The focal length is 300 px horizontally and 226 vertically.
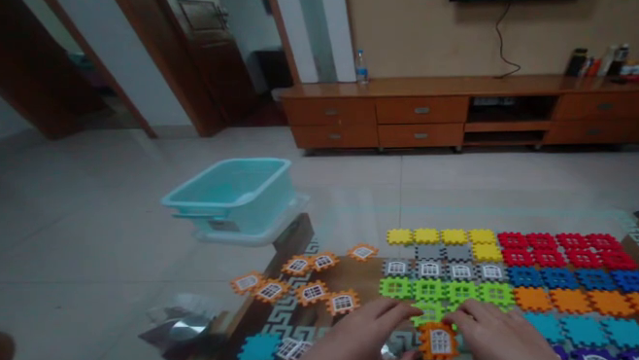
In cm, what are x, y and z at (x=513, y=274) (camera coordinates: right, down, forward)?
(32.7, 20.9, 42.9)

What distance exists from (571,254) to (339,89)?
1979mm

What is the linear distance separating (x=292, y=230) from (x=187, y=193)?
0.258m

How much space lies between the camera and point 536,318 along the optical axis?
0.343m

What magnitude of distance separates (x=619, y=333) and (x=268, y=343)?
503mm

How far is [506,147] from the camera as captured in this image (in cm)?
178.3

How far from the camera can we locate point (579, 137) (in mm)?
1527

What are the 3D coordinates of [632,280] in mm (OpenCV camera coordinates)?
(513, 211, 358)

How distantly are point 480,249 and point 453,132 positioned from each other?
143.0cm

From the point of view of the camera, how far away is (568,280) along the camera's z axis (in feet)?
1.287

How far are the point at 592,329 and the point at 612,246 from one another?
0.253 m

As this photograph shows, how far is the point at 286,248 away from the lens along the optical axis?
2.599 feet

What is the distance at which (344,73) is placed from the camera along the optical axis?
2053 mm

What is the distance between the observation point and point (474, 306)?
0.940ft

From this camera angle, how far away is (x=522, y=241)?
19.77 inches

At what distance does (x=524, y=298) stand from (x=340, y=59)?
2.014 meters

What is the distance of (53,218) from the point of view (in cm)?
202.4

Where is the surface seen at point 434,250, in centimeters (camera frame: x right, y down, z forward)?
(21.4, 17.3, 52.3)
